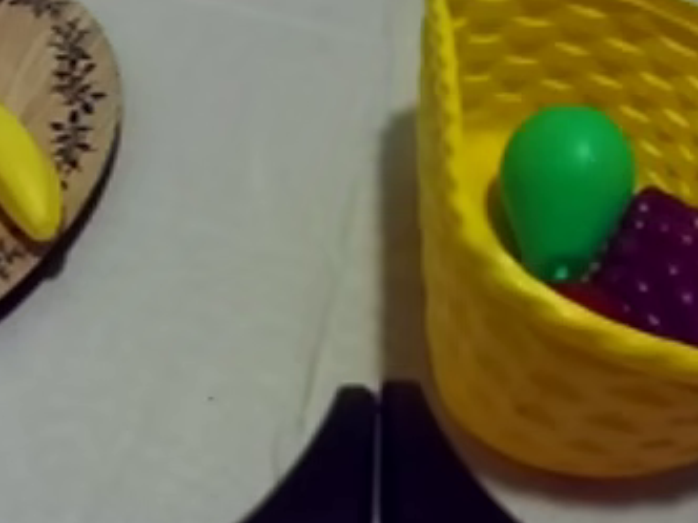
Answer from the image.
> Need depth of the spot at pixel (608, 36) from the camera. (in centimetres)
Somewhere near 36.6 centimetres.
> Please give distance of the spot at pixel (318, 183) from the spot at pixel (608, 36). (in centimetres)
That's roughly 15.5 centimetres.
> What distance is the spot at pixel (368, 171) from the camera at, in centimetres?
37.8 centimetres, roughly.
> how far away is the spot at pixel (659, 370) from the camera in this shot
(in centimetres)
It's 21.0 centimetres away.
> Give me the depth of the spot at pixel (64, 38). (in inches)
15.1 inches.
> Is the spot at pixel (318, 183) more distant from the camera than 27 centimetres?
yes
